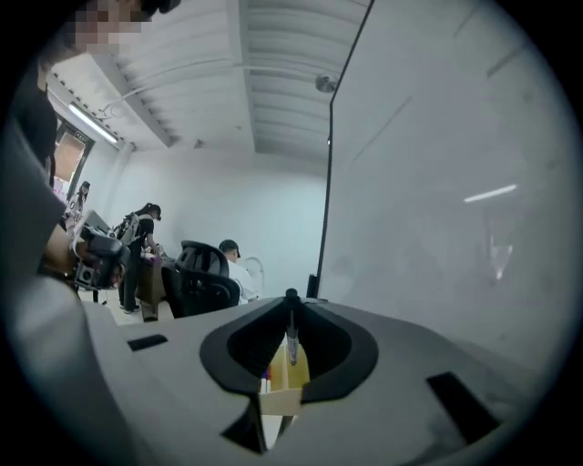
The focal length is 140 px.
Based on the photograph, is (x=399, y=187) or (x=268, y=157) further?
(x=268, y=157)

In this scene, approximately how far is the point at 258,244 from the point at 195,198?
1.43m

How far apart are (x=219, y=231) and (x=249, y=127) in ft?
5.72

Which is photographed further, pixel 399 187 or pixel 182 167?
pixel 182 167

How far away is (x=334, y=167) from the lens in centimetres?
31.1

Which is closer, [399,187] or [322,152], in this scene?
[399,187]

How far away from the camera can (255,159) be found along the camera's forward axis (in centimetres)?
235.8

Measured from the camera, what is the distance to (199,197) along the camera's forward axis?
7.109 ft

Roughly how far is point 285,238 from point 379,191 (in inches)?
83.91

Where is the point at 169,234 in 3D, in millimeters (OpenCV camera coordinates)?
(-2219, 75, 2024)

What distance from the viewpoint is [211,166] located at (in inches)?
88.62

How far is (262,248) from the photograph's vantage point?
2.19m

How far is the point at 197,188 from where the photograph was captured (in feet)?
7.14

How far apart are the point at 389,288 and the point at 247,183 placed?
2.51 meters

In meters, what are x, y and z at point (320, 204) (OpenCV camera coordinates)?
(0.508, -0.464, 2.398)

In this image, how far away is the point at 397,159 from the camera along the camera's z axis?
116mm

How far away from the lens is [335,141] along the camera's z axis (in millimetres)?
320

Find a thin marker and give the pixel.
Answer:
(292, 339)
